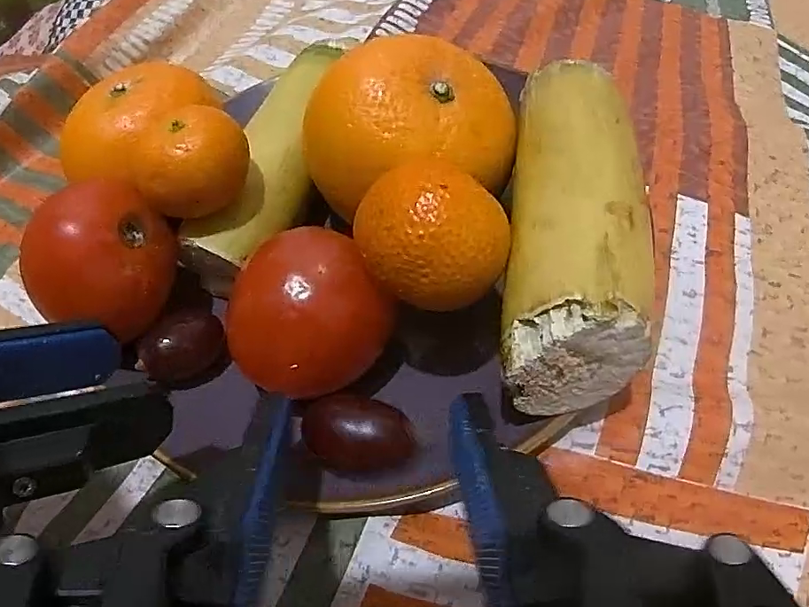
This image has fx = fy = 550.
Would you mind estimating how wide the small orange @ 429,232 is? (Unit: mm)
Somewhere near 37 mm.
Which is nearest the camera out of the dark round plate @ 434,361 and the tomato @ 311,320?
The nearer one is the tomato.
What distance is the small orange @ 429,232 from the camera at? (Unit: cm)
I'd say 11.9 cm.
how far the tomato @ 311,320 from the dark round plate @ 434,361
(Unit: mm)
They're about 42 mm apart.
